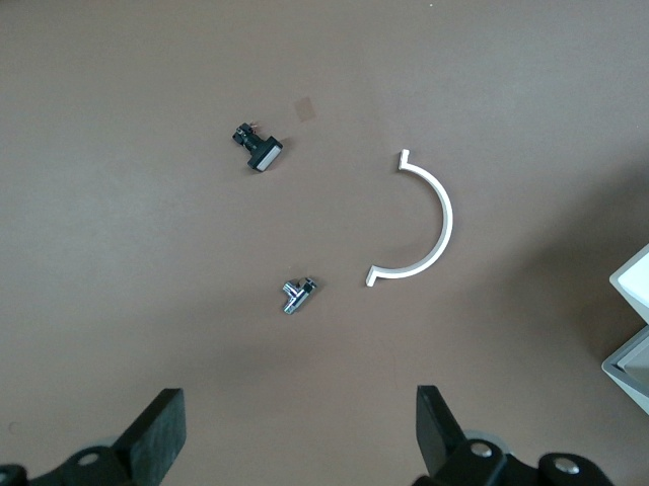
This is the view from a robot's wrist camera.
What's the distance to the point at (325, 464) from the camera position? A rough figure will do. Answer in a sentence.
The point at (325, 464) sits about 61 centimetres away.

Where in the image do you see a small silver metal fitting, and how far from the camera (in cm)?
(298, 296), 56 centimetres

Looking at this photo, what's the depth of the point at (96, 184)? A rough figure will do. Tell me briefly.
Looks like 57 centimetres.

